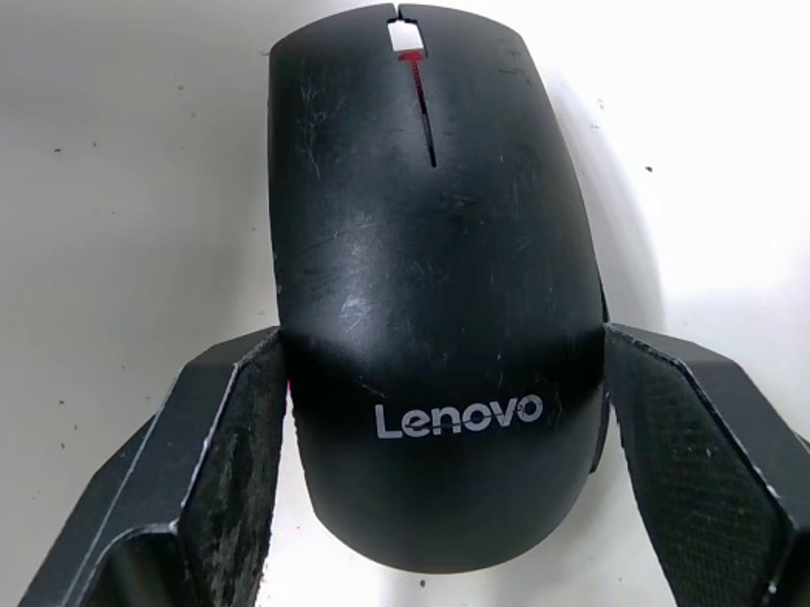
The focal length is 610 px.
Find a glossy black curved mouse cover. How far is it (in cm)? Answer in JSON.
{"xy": [439, 298], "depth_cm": 8.9}
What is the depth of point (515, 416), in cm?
8.6
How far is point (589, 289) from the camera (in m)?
0.100
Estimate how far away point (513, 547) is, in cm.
9.3
